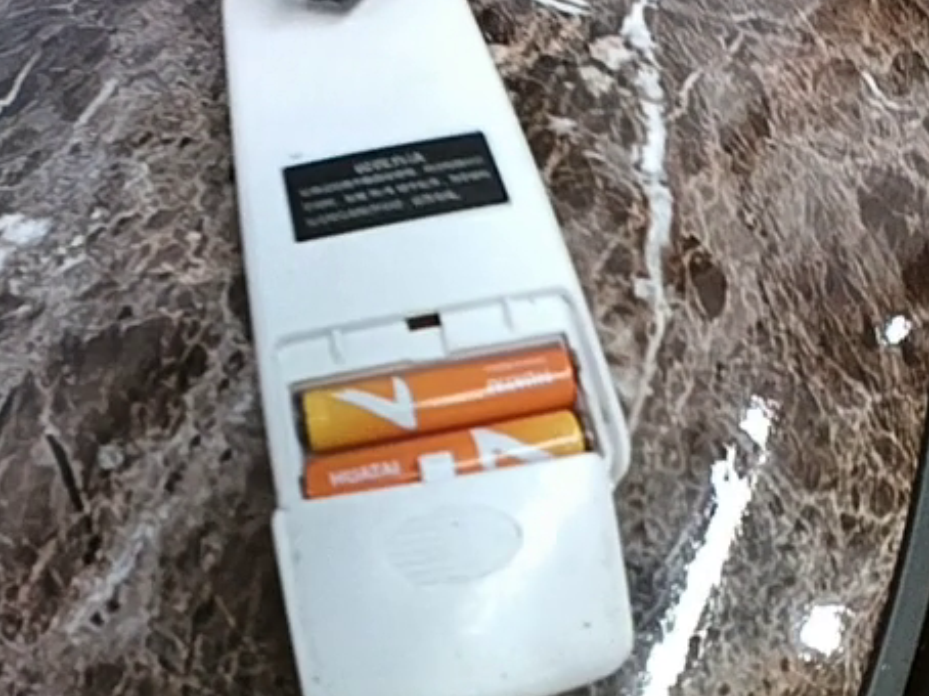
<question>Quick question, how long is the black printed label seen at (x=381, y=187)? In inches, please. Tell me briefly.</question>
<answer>Physically, the black printed label seen at (x=381, y=187) is about 1.4 in in length.</answer>
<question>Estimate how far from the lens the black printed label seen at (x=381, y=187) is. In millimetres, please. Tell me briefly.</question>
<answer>The distance between the lens and the black printed label seen at (x=381, y=187) is 117 mm.</answer>
